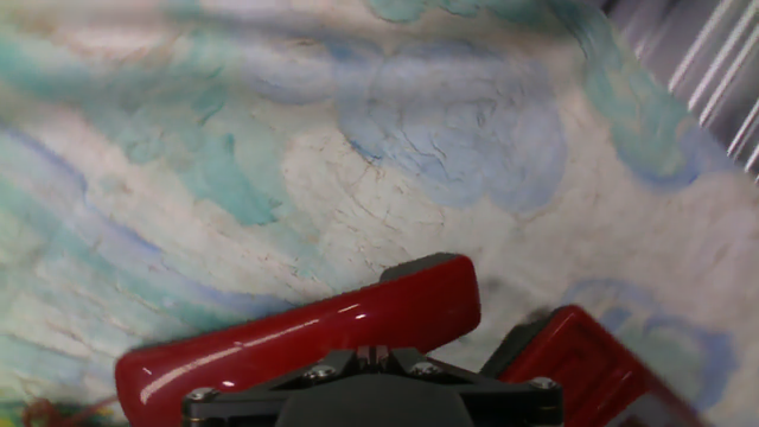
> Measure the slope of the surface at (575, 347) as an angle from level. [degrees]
5
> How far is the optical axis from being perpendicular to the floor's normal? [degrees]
70
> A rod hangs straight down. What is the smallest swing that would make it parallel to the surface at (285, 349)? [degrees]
74
